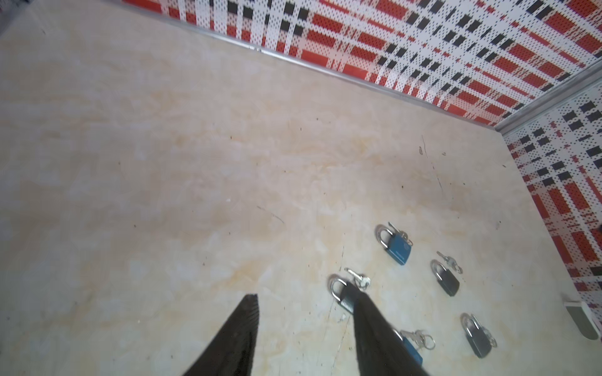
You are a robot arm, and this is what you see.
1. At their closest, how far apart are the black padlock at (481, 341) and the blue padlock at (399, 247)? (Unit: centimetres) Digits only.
13.3
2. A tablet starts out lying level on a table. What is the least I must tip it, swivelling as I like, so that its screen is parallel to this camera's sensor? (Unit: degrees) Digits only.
31
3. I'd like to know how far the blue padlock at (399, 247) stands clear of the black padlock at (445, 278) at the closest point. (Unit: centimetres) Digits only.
4.9
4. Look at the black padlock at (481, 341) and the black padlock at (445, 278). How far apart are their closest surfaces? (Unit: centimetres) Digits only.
3.5
